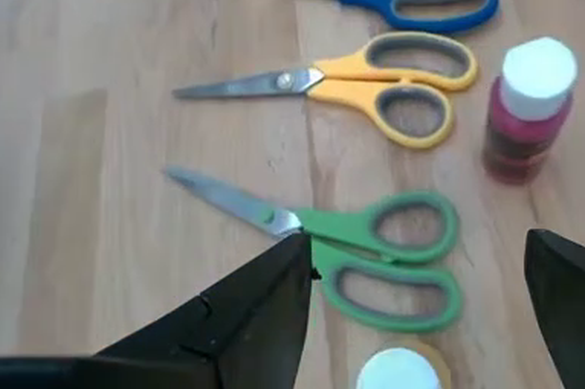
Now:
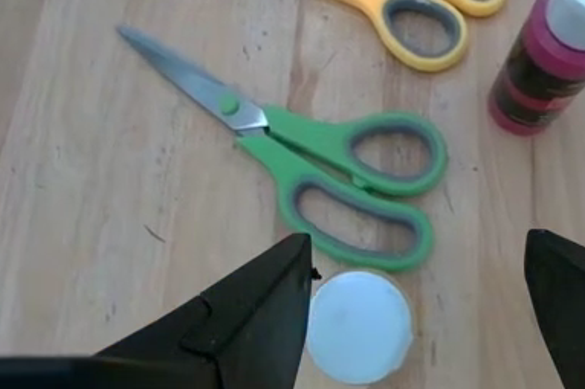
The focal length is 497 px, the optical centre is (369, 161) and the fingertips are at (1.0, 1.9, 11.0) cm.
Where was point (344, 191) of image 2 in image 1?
[376, 269]
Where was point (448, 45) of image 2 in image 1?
[437, 121]
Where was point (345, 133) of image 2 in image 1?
[367, 219]
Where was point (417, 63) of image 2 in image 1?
[415, 143]
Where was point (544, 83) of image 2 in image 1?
[517, 148]
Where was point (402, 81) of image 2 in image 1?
[405, 161]
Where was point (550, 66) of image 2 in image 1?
[516, 136]
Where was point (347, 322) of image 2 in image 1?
out of view
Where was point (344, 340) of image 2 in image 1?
out of view
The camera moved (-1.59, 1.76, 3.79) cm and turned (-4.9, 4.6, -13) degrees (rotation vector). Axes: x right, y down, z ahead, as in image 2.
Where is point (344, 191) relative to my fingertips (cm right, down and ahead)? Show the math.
Same point in image 1: (376, 269)
Lens distortion: small
Corrected for the turn = (376, 269) rotated by (4.9, -4.6, 13) degrees = (317, 220)
Parallax in y = 220 - 191 = 29 px
Pixels from centre = 220 - 161 = 59 px
Depth = (focal length * move down - pixels from centre * move ahead) / parallax = (497 * 1.76 - 59 * 3.79) / 29 = (874.72 - 223.61) / 29 = 651.11 / 29 = 22.5 cm
Right of the camera = (x - centre x) * depth / focal length = (344 - 369) * 22.5 / 497 = -1.1 cm
Down from the camera = (y - centre y) * depth / focal length = (191 - 161) * 22.5 / 497 = 1.4 cm
From the fingertips = (right, down, depth) - fingertips = (-1.1, 1.4, 22.5) - (1.0, 1.9, 11.0) = (-2.1, -0.5, 11.5) cm
Is that point where the fingertips would close? no
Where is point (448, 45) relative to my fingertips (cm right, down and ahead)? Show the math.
Same point in image 1: (437, 121)
Lens distortion: small
Corrected for the turn = (437, 121) rotated by (4.9, -4.6, 13) degrees = (410, 91)
Parallax in y = 91 - 45 = 46 px
Pixels from centre = 91 - 161 = -70 px
Depth = (focal length * move down - pixels from centre * move ahead) / parallax = (497 * 1.76 - (-70) * 3.79) / 46 = (874.72 - (-265.3)) / 46 = 1140.02 / 46 = 24.8 cm
Right of the camera = (x - centre x) * depth / focal length = (448 - 369) * 24.8 / 497 = 3.9 cm
Down from the camera = (y - centre y) * depth / focal length = (45 - 161) * 24.8 / 497 = -5.8 cm
From the fingertips = (right, down, depth) - fingertips = (3.9, -5.8, 24.8) - (1.0, 1.9, 11.0) = (2.9, -7.7, 13.8) cm
Is that point where the fingertips would close? no
